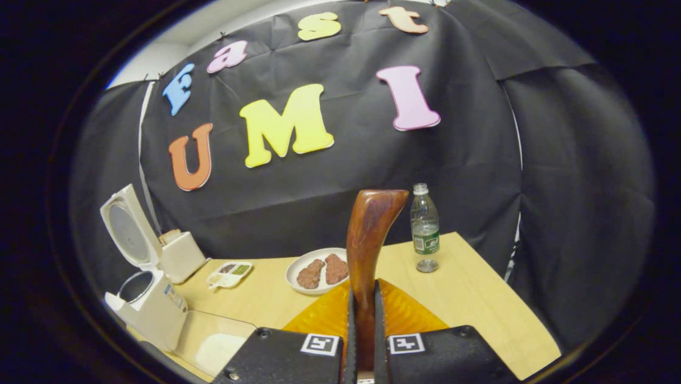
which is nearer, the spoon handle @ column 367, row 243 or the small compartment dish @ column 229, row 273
Looks like the spoon handle.
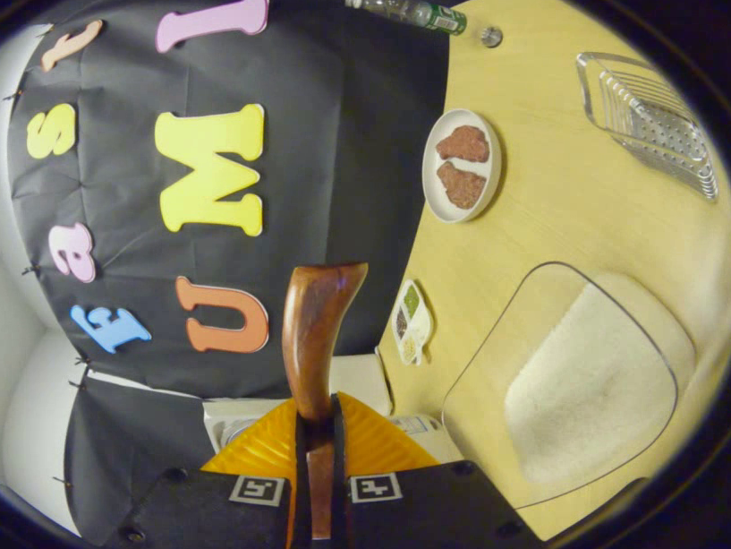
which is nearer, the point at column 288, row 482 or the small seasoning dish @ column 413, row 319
Looks like the point at column 288, row 482.
